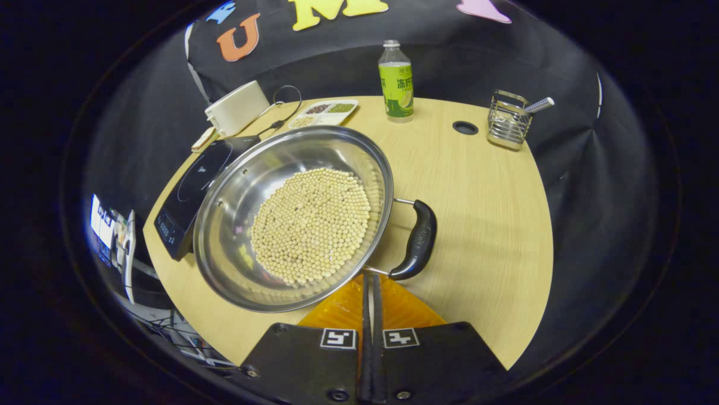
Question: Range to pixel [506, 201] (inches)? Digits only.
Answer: 8.3

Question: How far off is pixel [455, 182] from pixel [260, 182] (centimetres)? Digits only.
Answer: 29.8

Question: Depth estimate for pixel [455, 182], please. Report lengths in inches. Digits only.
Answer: 9.8

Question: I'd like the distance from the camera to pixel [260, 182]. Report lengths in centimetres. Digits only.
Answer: 27.5

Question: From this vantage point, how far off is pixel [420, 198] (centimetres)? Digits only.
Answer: 24.6

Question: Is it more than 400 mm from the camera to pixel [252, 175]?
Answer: no

